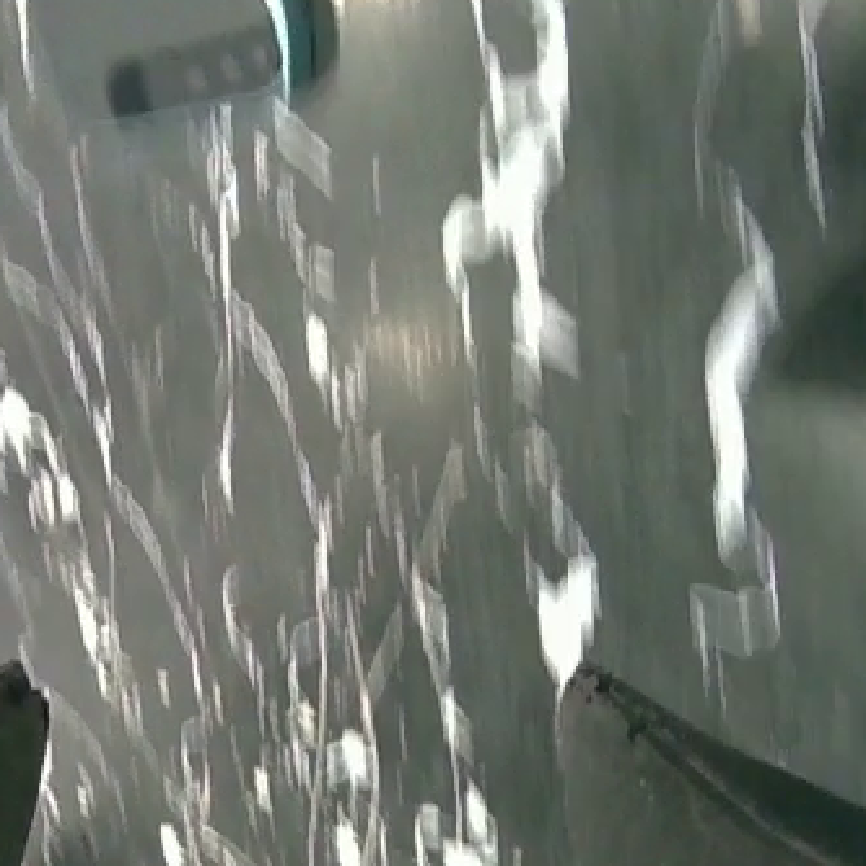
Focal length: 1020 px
Operator: How far does the phone at <156, 11> sit from the gripper fingertips in cm?
Robot: 15.2 centimetres
